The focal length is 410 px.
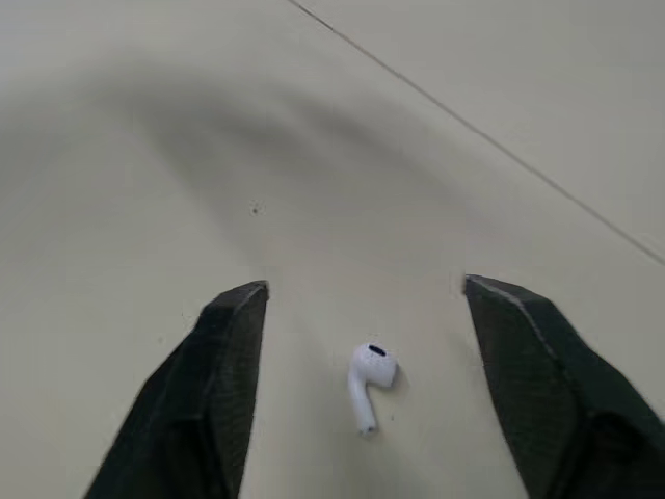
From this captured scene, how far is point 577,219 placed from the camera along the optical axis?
189mm

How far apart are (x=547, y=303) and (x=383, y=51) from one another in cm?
26.2

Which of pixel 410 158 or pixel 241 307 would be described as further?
pixel 410 158

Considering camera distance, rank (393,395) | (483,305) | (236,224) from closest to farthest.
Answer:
1. (483,305)
2. (393,395)
3. (236,224)

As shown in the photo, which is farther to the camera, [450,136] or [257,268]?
[450,136]

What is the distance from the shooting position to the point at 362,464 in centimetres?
11.6

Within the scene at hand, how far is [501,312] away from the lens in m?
0.082

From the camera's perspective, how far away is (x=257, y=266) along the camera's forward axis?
0.169 meters

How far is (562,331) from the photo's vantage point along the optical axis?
0.068 metres

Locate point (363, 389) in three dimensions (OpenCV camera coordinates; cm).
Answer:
(1.0, 4.6, 13.4)

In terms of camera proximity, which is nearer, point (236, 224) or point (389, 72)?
point (236, 224)

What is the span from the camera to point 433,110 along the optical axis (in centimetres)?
24.3

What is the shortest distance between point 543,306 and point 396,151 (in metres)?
0.159

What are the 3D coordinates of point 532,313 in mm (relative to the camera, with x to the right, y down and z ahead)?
(36, 11, 73)

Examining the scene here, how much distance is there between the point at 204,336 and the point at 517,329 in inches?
2.26

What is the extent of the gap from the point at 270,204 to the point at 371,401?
0.105m

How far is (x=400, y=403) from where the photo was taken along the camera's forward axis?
13.2cm

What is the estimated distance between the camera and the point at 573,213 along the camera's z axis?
192 mm

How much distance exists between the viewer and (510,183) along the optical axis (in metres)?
0.204

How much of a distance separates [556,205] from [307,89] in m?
0.161

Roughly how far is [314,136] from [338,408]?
0.496 feet

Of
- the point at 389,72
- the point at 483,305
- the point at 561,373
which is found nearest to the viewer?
the point at 561,373

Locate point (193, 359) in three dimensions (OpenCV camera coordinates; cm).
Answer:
(-2.3, 1.8, 6.7)
